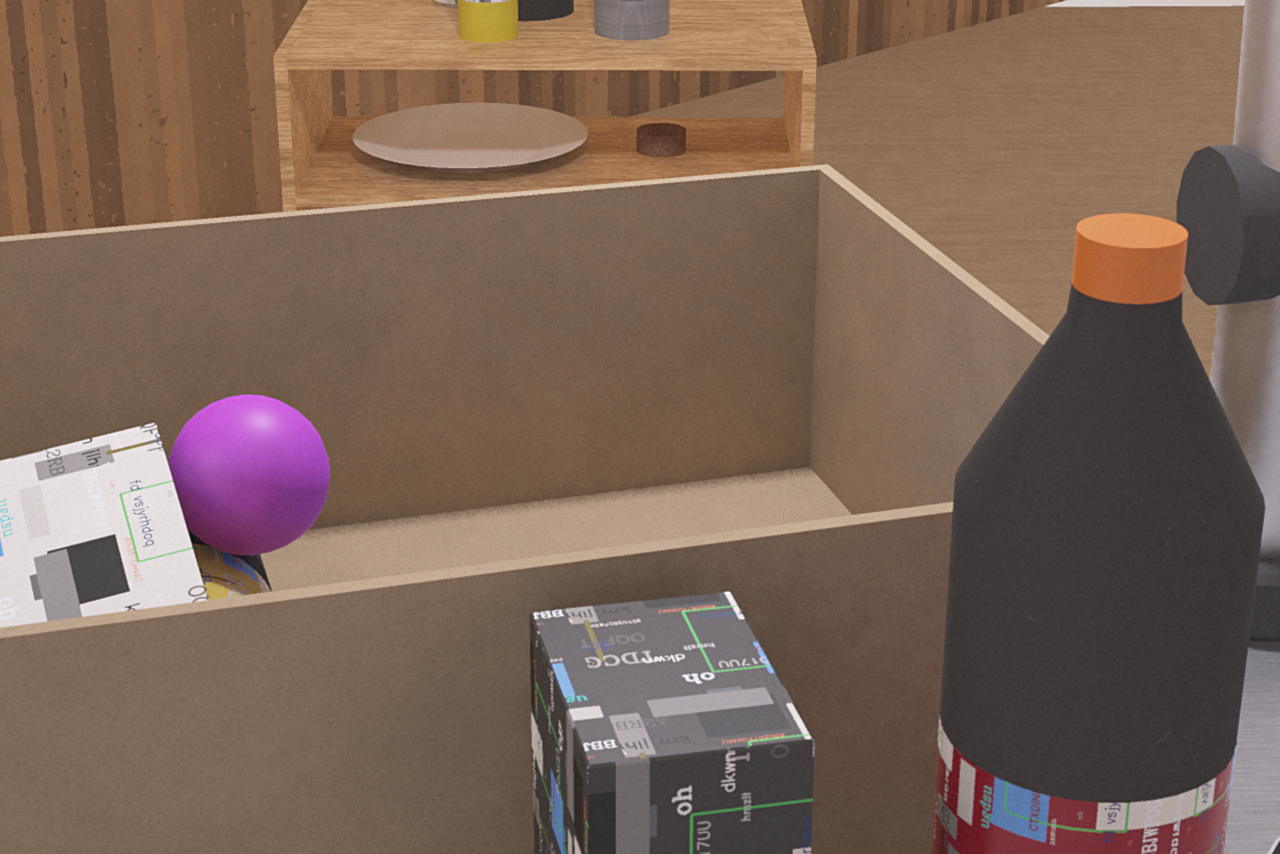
check: width of the ball < 10cm? (Y/N)

Y

Depth estimate for the bottle @ (1100, 581), please. In cm, please. Roughly is fine.

61cm

